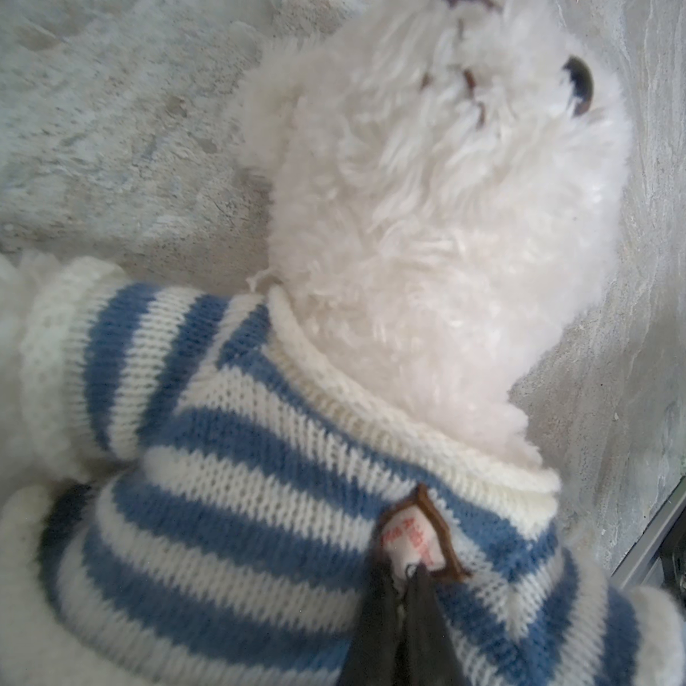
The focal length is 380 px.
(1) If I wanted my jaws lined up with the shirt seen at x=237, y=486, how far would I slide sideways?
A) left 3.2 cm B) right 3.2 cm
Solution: A)
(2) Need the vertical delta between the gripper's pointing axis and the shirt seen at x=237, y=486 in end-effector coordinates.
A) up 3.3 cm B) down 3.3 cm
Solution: A)
